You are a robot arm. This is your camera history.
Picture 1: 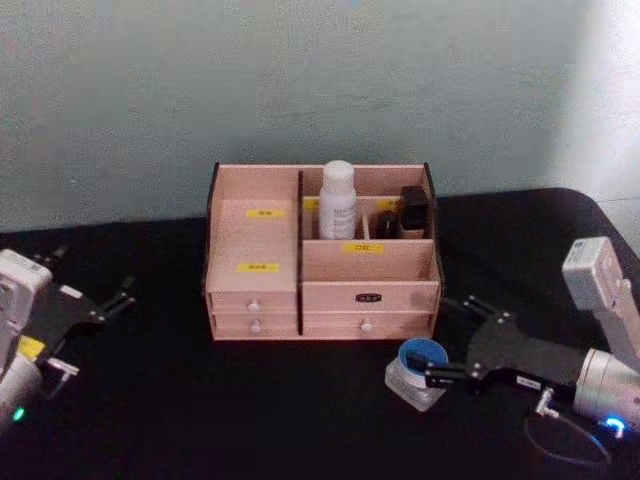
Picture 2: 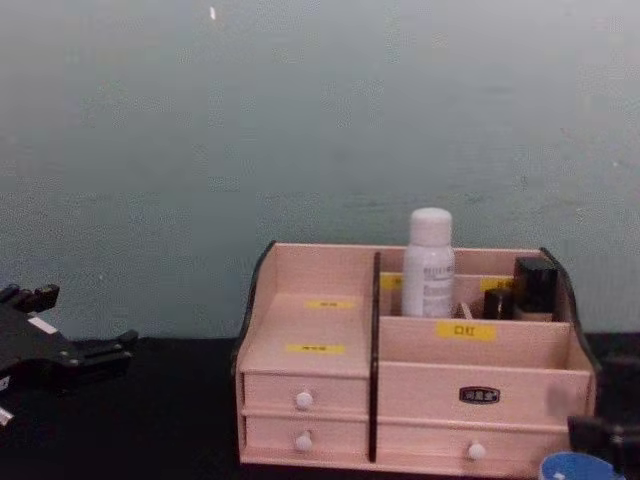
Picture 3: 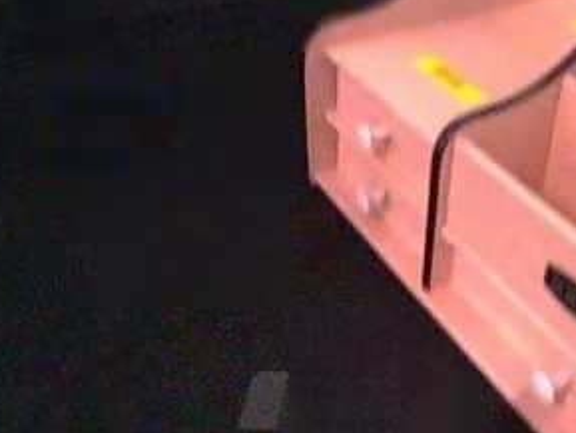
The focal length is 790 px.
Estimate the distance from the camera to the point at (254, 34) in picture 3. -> 59.9 cm
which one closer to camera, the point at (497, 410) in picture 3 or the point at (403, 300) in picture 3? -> The point at (497, 410) in picture 3
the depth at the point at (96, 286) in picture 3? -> 39.6 cm
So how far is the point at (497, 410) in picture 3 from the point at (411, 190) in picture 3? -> 10.5 cm
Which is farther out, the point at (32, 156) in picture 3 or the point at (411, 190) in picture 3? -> The point at (32, 156) in picture 3
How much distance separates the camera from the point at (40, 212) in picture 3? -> 44.1 cm
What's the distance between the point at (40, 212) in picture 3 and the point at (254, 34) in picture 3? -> 23.2 cm
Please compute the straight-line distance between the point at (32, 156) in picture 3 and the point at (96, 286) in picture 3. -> 12.4 cm
